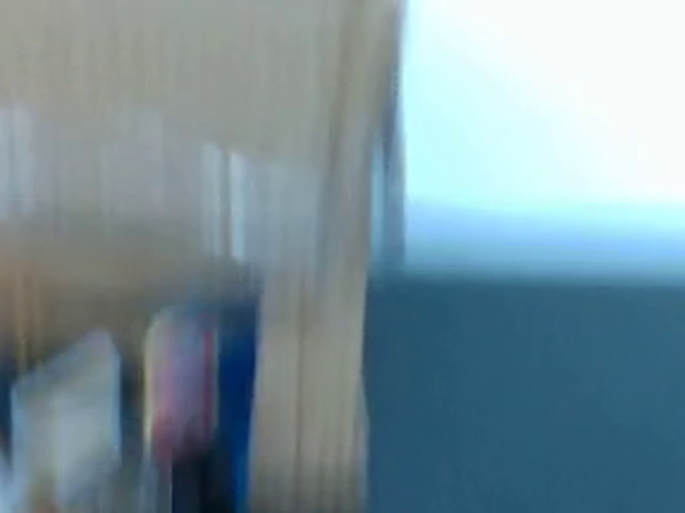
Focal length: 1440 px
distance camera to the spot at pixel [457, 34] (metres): 0.670
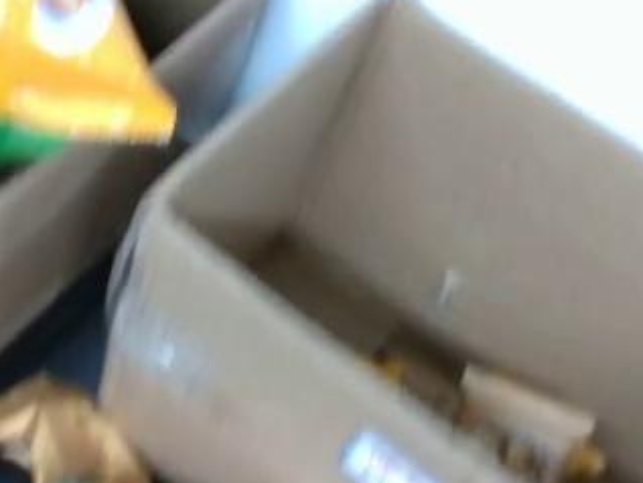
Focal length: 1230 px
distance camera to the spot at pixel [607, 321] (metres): 0.612
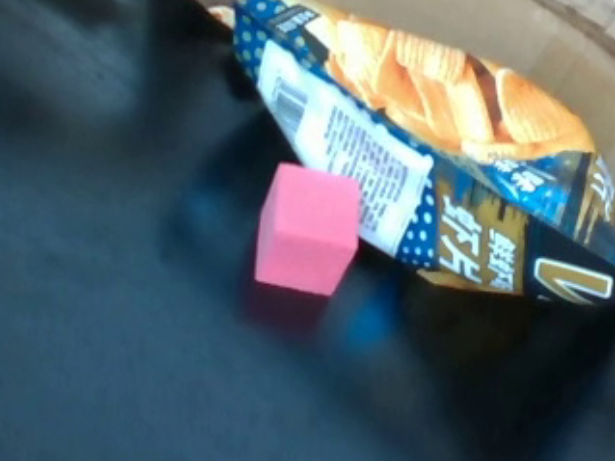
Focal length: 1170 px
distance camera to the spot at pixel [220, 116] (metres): 0.555
